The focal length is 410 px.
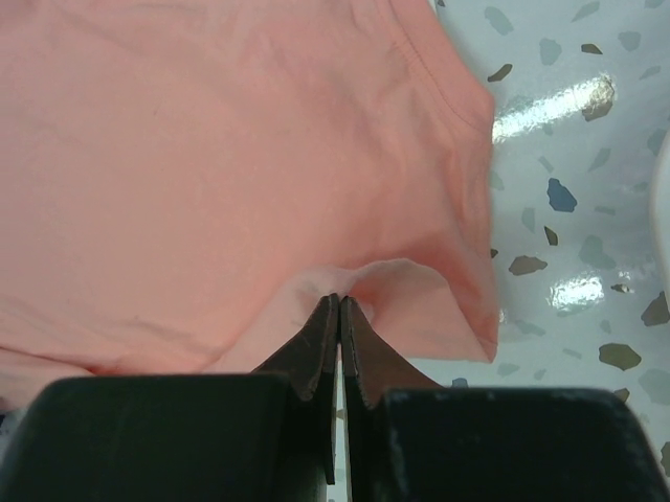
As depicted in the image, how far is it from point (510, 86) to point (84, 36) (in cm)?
33.7

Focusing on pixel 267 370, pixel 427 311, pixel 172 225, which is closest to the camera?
pixel 267 370

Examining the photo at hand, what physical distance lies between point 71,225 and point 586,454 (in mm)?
450

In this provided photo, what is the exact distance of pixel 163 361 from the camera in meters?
0.374

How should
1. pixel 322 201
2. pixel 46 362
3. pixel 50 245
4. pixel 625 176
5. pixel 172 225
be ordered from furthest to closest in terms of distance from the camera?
pixel 46 362
pixel 50 245
pixel 172 225
pixel 322 201
pixel 625 176

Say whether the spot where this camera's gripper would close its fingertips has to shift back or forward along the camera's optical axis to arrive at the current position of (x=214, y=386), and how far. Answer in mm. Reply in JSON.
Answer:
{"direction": "back", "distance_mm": 116}

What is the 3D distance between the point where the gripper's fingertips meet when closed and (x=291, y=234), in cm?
15.9

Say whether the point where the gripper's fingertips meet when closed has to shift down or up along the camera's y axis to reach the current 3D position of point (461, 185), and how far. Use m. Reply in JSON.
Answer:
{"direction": "up", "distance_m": 0.062}

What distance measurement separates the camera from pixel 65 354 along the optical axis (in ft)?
1.393

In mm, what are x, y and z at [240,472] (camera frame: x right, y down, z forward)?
(-7, 15, 29)

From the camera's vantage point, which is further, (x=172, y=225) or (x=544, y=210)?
(x=172, y=225)

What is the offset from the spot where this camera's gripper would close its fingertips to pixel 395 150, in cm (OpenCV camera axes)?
(3.4, -8.6, 11.2)

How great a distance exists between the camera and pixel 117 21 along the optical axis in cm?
32.1

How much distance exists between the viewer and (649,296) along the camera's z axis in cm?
22.6

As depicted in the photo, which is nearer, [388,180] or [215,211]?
[388,180]

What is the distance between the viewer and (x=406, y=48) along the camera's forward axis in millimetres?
247

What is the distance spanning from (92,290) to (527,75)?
15.84 inches

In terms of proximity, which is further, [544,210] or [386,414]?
[544,210]

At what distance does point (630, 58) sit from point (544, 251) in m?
0.108

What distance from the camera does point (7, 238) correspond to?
42.3 cm

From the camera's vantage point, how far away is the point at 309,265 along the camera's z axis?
0.301 m

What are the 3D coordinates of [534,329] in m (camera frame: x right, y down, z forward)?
(0.118, 0.045, 0.252)

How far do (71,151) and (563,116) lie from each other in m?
0.392

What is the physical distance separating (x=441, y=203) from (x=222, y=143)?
0.550 feet

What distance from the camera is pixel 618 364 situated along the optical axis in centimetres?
23.8

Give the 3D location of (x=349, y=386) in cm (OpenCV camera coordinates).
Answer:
(0.1, 2.4, 7.8)

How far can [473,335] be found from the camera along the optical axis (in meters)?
0.260
